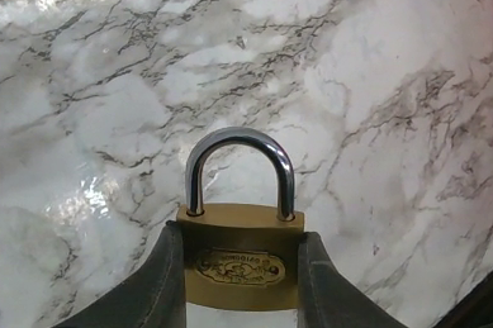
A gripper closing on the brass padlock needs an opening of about 3.7 centimetres.
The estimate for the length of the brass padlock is 5.5 centimetres.
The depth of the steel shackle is 14.0 centimetres.
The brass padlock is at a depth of 14.5 centimetres.
